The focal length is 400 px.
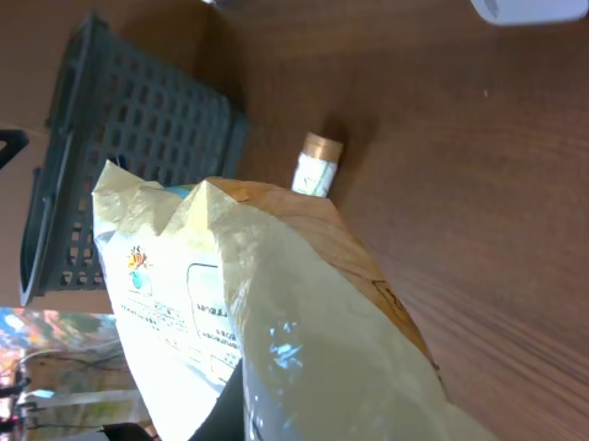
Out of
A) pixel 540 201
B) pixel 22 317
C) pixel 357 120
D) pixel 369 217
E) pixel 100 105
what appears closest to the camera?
pixel 540 201

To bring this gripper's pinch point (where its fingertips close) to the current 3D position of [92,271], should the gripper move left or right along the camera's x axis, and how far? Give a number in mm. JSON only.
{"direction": "left", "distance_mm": 299}

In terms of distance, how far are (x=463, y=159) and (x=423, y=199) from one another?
0.052 m

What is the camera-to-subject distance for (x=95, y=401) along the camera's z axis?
88.55 inches

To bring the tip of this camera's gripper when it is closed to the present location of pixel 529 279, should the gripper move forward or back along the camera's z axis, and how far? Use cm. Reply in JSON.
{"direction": "forward", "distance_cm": 22.1}

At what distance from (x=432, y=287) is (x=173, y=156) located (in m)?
0.441

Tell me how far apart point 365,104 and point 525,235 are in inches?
9.78

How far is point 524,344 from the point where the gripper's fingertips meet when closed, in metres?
0.287

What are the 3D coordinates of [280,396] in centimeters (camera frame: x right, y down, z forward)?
(-0.2, 2.8, 6.4)

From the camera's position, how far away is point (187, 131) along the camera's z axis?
0.637m

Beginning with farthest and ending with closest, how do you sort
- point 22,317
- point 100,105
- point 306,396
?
1. point 22,317
2. point 100,105
3. point 306,396

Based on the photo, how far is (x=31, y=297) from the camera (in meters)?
0.527

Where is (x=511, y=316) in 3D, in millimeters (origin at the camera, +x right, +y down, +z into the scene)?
(172, 77, 321)

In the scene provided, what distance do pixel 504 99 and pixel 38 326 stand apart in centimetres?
257.0

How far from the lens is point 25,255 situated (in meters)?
0.681

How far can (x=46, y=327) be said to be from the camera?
2221mm

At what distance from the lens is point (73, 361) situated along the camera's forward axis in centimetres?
225.3

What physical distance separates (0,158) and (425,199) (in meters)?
0.433

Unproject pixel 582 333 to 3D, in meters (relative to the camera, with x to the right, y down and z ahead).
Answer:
(0.202, 0.080, 0.284)

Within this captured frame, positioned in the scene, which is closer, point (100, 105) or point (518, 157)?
point (518, 157)

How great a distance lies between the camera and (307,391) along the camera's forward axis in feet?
0.209

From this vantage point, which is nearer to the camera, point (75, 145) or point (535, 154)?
point (535, 154)

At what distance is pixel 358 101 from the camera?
500 millimetres

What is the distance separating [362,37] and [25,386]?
8.046ft

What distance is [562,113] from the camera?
31.9 cm

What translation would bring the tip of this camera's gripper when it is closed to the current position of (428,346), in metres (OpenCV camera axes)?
(0.127, 0.081, 0.275)

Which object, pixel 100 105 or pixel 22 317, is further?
pixel 22 317
